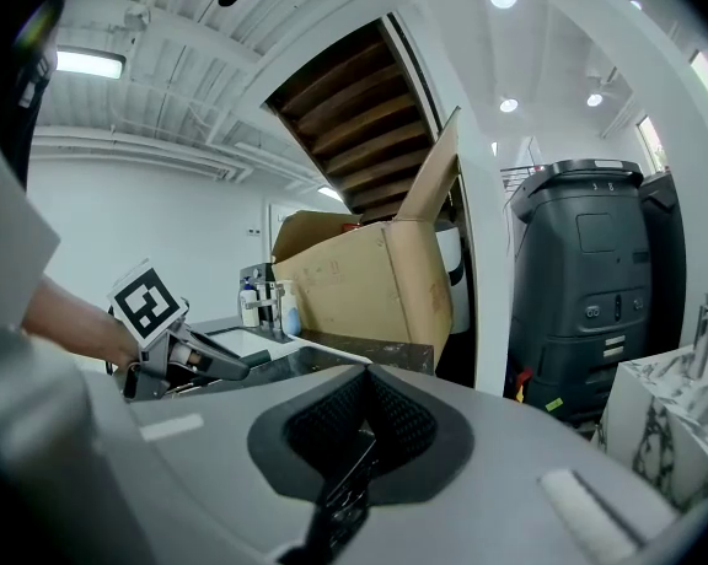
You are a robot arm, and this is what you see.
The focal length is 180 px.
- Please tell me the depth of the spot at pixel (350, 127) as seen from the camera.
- 143.1 cm.
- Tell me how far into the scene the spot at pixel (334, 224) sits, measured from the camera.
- The spot at pixel (334, 224) sits about 84.0 cm away.
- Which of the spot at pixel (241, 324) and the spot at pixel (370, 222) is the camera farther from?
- The spot at pixel (370, 222), it's more distant.
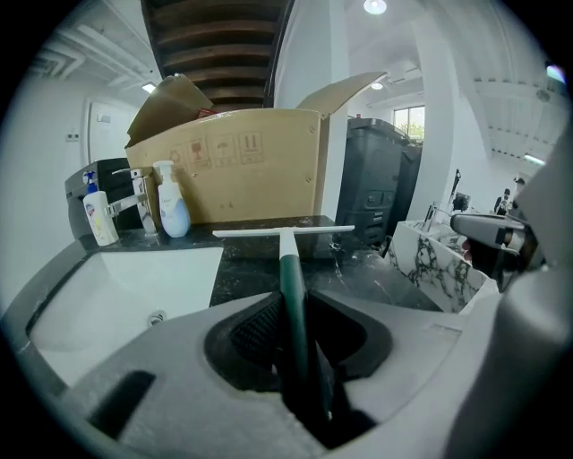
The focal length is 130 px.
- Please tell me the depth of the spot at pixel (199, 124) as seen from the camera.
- 21.0 cm.
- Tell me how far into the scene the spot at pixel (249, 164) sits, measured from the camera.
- The spot at pixel (249, 164) sits about 28.5 cm away.
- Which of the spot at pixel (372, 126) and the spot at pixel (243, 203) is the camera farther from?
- The spot at pixel (372, 126), it's more distant.
